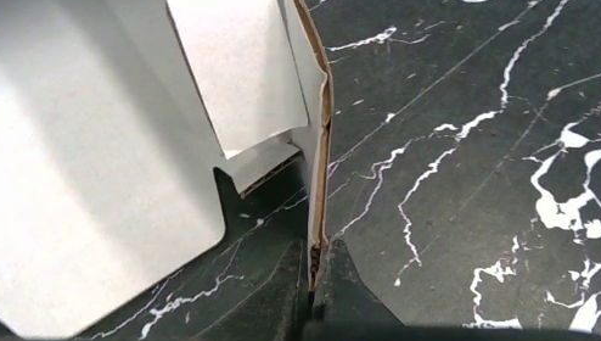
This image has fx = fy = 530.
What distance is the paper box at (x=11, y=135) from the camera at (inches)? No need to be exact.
Approximately 7 in.
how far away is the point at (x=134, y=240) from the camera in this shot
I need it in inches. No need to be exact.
Approximately 7 in.
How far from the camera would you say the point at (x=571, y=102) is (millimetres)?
Approximately 187 mm.
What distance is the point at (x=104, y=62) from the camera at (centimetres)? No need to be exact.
Approximately 19 cm.
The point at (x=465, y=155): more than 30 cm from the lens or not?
Nope.
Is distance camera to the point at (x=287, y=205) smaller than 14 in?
Yep.
